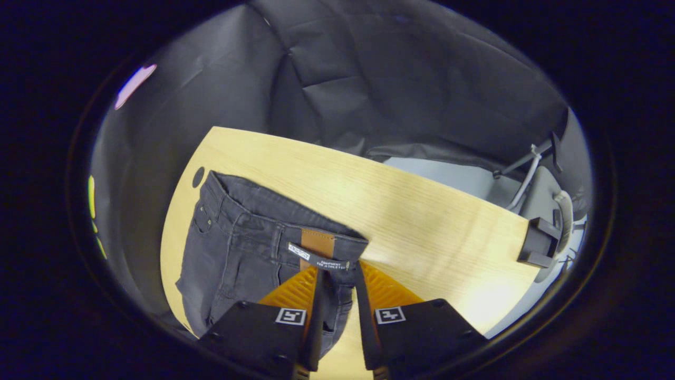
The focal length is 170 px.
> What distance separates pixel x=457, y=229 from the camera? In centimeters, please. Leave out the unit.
13.4
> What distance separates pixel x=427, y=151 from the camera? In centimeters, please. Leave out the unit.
89.0
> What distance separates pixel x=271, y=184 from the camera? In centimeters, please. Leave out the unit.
20.7
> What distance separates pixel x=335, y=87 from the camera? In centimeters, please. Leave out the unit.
61.5
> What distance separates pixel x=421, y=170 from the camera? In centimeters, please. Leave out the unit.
95.1
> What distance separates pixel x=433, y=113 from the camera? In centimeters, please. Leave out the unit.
61.9
